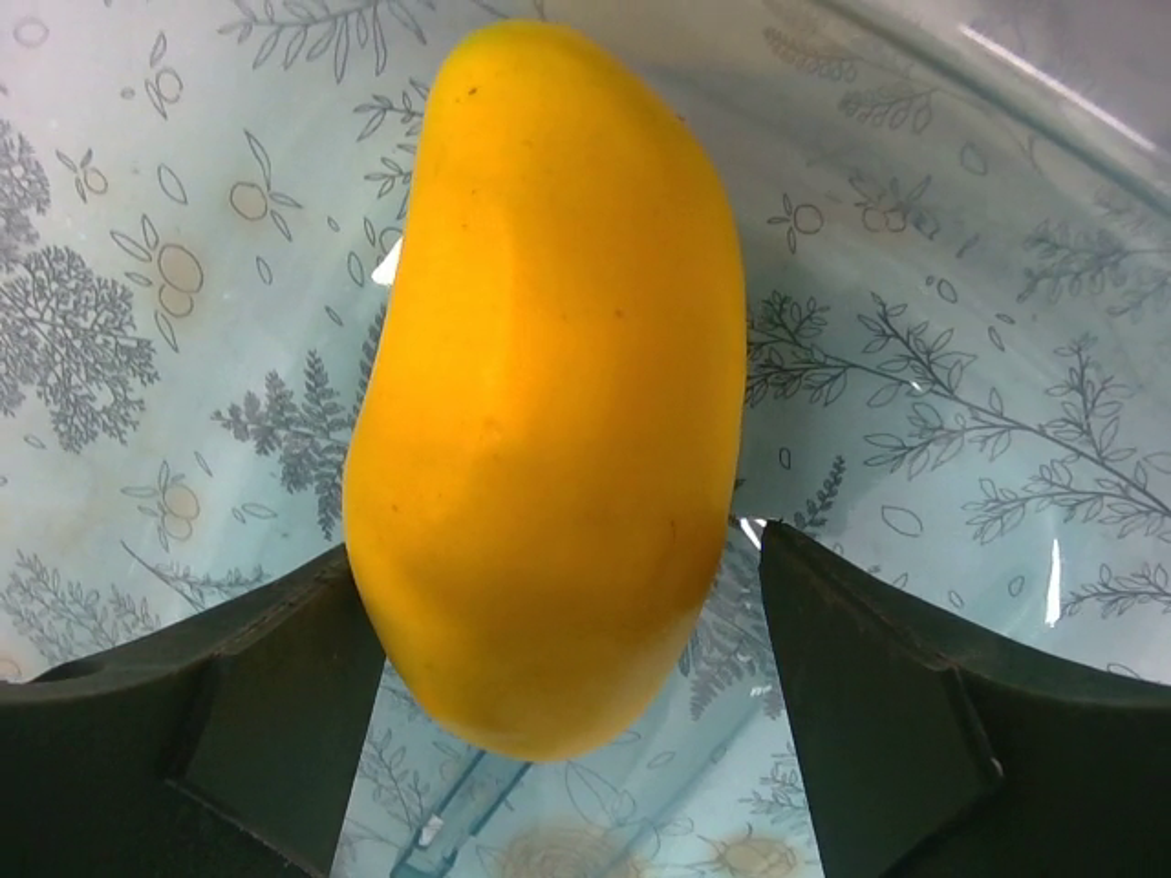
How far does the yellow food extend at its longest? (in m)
0.11 m

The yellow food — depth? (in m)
0.10 m

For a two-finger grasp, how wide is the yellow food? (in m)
0.06 m

